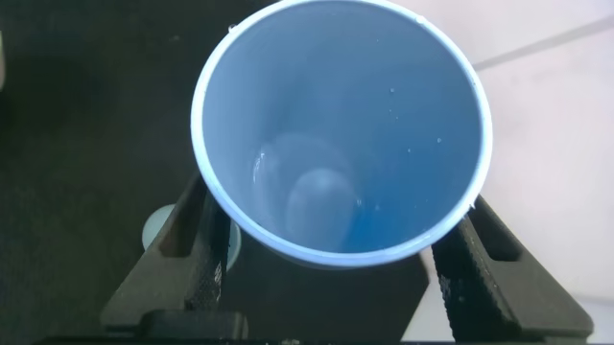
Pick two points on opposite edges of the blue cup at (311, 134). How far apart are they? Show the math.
True size ≈ 7.6 cm
Edges: (192, 134), (491, 134)
Size in the image = 491 − 192 = 299 px
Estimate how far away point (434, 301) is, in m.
0.630
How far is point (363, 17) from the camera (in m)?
0.095
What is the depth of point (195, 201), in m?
0.088
